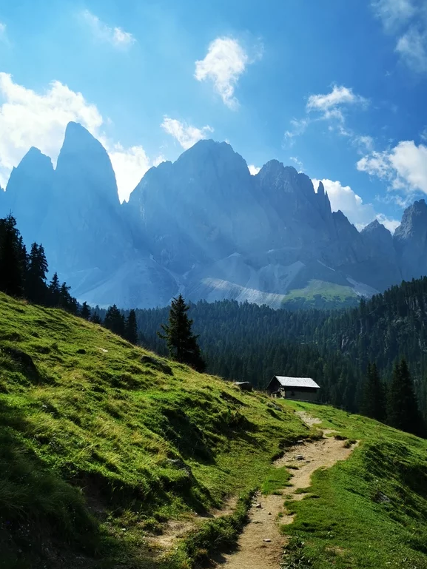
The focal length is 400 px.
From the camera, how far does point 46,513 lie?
31.4 ft

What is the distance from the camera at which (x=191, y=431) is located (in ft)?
73.2

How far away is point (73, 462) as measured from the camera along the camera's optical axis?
1307 centimetres

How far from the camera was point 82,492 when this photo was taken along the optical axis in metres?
12.0

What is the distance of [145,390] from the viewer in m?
25.7

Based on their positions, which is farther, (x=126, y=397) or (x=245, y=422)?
(x=245, y=422)

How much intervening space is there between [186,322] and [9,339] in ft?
114

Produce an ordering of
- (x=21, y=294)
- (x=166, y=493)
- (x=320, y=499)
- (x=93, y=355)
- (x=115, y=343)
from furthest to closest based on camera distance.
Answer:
(x=21, y=294)
(x=115, y=343)
(x=93, y=355)
(x=320, y=499)
(x=166, y=493)

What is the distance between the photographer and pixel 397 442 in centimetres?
4096

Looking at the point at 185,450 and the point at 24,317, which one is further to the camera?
the point at 24,317

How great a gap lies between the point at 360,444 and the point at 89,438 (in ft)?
81.0

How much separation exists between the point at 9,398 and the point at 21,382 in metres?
2.54

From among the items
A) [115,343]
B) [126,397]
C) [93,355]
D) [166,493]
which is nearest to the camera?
[166,493]

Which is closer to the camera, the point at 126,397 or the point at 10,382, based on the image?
the point at 10,382

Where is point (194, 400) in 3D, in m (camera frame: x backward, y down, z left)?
(-27.49, 7.95, 1.25)

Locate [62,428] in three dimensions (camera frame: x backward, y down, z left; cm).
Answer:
(-1470, 522, 545)

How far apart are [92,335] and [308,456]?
2015 cm

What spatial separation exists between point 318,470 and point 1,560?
63.5ft

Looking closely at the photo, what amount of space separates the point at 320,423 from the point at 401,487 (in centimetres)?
1880

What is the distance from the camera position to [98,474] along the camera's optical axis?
43.5ft

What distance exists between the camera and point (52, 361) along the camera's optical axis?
23.3 meters

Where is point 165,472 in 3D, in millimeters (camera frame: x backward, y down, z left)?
(-15815, 7337, 1865)

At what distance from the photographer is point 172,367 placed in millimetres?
37408
